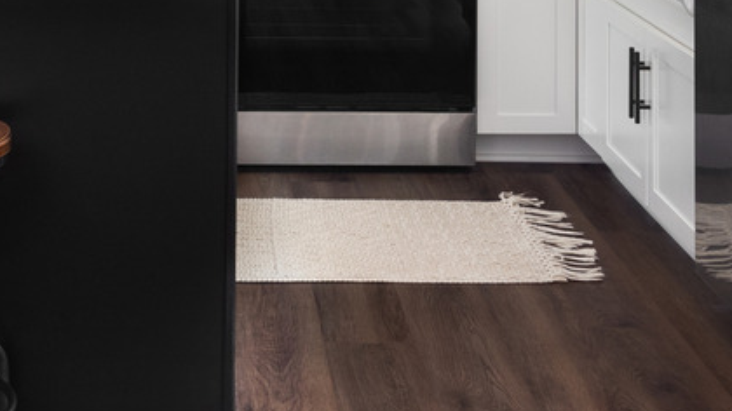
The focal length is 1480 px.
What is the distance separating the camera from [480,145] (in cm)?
482

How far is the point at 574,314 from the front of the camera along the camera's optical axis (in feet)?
10.9

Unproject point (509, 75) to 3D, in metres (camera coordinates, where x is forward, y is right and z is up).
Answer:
(4.67, 0.45, 0.41)

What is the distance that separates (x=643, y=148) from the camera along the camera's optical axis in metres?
3.81

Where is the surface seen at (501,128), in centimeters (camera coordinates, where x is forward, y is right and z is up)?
(471, 43, 25)

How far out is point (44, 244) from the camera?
258 cm

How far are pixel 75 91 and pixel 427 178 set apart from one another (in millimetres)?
2191

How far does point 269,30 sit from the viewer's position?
4475 millimetres

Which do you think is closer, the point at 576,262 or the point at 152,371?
the point at 152,371

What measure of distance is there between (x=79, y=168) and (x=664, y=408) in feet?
3.81

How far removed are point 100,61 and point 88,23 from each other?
68 millimetres

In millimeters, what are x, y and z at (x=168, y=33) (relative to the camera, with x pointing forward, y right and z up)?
(2505, -336, 291)

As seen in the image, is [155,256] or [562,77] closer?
[155,256]

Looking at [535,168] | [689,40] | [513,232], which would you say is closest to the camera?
[689,40]

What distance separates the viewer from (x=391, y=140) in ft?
15.1

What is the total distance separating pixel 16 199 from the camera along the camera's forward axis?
255 centimetres

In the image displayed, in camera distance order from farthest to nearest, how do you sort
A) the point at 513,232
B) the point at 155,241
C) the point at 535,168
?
1. the point at 535,168
2. the point at 513,232
3. the point at 155,241

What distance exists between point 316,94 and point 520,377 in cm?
181

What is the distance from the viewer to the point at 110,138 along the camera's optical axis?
2546 mm

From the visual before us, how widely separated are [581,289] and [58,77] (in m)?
1.48

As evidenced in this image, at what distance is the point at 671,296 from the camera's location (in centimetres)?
344

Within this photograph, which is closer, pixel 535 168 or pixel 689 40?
pixel 689 40

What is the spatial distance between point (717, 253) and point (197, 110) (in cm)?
115
